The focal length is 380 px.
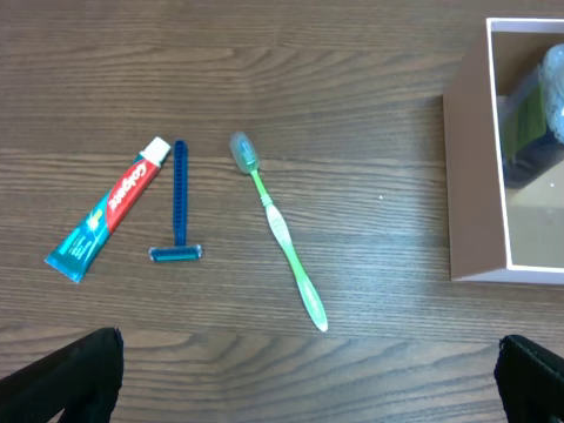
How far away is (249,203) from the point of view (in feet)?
1.17

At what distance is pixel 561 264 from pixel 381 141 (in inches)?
7.67

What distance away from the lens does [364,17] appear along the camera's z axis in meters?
0.40

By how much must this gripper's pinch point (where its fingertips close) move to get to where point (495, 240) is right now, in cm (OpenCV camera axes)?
(13.3, -1.5, 14.4)

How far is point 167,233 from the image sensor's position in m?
0.36

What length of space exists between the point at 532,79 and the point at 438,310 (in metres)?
0.19

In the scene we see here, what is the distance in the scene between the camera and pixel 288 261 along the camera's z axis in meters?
0.34

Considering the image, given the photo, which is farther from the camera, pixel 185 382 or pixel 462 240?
pixel 185 382

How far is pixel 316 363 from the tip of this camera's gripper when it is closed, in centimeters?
24.0

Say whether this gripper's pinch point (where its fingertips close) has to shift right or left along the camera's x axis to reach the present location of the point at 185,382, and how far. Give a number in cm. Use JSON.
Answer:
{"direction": "left", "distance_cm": 8.7}

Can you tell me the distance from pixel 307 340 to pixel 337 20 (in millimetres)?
323

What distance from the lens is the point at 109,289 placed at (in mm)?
348

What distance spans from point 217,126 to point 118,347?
0.31m

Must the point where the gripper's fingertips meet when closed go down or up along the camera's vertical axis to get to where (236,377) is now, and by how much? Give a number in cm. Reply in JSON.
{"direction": "down", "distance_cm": 10.4}

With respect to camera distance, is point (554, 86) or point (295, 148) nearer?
point (554, 86)

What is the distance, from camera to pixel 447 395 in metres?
0.30

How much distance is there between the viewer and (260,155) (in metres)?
0.37

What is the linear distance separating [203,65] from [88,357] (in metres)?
0.37

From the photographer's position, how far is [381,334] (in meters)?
0.32

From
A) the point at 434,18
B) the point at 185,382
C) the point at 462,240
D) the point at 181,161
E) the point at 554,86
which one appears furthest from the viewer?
the point at 434,18

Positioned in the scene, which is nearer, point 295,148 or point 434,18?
point 295,148

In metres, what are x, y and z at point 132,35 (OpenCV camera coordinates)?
(-0.158, -0.187, 0.417)

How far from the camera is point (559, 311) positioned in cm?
30.6

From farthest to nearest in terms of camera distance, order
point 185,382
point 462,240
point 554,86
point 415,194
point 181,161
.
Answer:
point 181,161 > point 415,194 > point 185,382 > point 462,240 > point 554,86

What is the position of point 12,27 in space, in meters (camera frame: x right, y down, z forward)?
(-0.290, -0.198, 0.433)

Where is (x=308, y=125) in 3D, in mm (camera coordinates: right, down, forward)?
(26, -84, 372)

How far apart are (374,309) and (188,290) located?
16.2 centimetres
